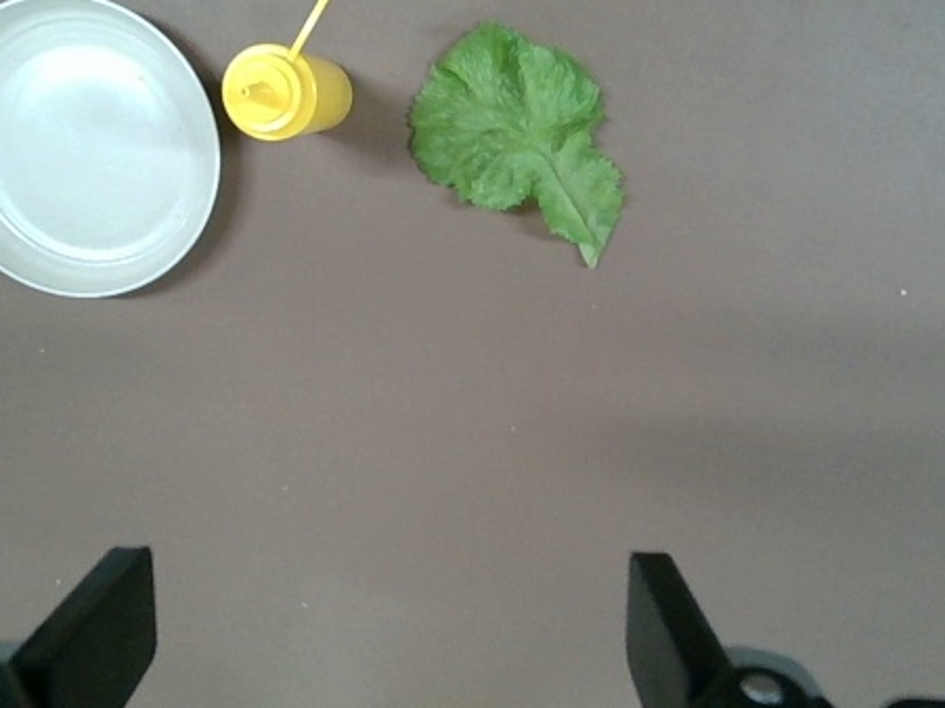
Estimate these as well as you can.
(1) Listing the yellow squeeze bottle at pixel 281,93 and the green lettuce leaf by position from left to right, someone accidentally reversed the order. Which ended up last, the green lettuce leaf or the yellow squeeze bottle at pixel 281,93?
Solution: The yellow squeeze bottle
(2) Sweeping your eyes left to right across the picture, which one do you see second, the yellow squeeze bottle at pixel 281,93 or the green lettuce leaf?
Solution: The green lettuce leaf
